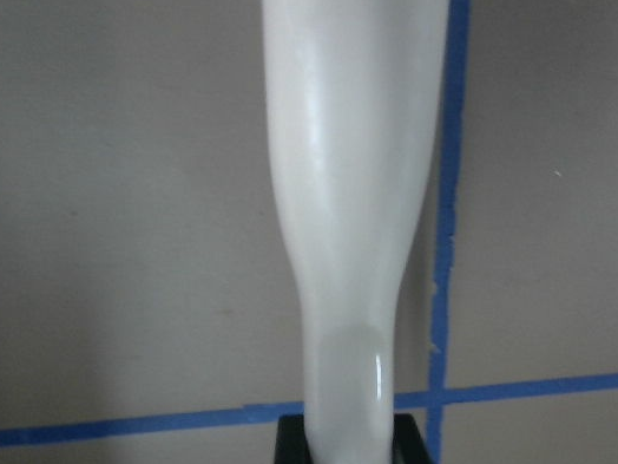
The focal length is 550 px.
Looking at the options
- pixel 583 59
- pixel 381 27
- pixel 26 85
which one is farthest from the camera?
pixel 583 59

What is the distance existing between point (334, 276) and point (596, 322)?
218 mm

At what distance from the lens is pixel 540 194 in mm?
268

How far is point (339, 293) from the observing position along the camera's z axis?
0.134 m

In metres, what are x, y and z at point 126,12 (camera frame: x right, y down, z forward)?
(-0.075, -0.090, 0.227)

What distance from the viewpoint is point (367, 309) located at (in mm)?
136

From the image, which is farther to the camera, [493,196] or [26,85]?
[493,196]

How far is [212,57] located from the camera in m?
0.235

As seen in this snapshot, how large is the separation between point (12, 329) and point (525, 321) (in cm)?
25.4

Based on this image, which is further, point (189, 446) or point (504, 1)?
point (189, 446)

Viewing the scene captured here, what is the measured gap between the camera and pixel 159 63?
0.766 ft

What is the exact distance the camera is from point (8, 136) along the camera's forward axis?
0.233 meters

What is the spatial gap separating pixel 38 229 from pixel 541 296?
0.811 ft

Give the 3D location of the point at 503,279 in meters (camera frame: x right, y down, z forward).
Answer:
(0.099, 0.024, 0.276)

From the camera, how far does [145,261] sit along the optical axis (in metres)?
0.253

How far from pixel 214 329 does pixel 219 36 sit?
135 mm

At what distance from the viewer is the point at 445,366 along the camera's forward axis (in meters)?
0.285

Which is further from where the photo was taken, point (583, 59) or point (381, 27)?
point (583, 59)

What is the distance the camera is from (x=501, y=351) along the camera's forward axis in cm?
28.7

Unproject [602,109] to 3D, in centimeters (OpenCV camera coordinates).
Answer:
(14.0, -5.9, 26.1)

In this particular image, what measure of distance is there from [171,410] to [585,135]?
0.245 meters

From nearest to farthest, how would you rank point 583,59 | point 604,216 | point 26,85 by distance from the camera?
point 26,85 < point 583,59 < point 604,216

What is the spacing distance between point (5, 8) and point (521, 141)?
231 mm
